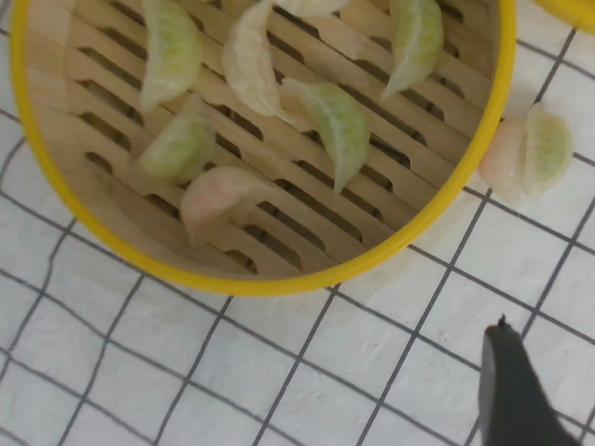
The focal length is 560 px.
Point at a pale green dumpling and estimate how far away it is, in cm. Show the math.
Position in the image: (413, 30)
Edge pixels: (392, 49), (440, 53)
Span in pixels = √((440 − 392)² + (53 − 49)²) = 48 px
True span ≈ 2.2 cm
Distance = focal length × true span / span in pixels = 560 × 2.2 / 48 = 25.7 cm
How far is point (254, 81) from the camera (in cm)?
25.8
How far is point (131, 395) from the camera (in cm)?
30.6
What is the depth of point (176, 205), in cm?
28.2
